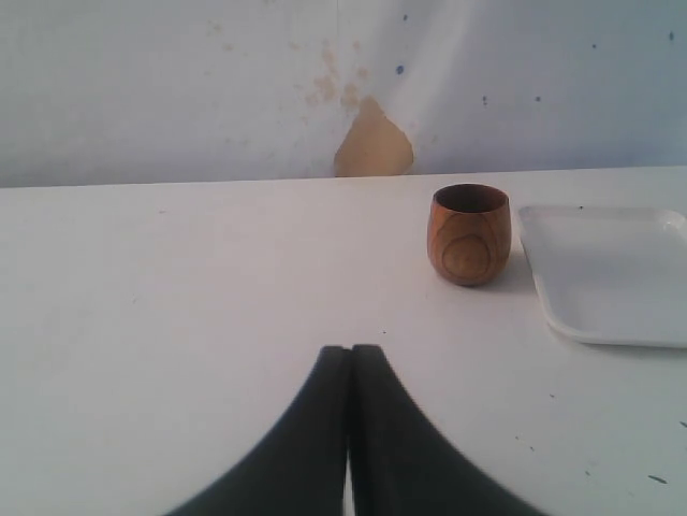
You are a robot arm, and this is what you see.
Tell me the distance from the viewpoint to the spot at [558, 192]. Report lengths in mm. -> 564 millimetres
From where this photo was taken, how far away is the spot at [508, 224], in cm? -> 40.3 centimetres
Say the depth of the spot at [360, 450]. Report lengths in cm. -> 9.3 centimetres
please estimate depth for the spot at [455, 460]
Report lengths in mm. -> 73 millimetres
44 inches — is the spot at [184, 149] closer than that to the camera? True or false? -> True
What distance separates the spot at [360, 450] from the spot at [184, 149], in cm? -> 60.5 centimetres
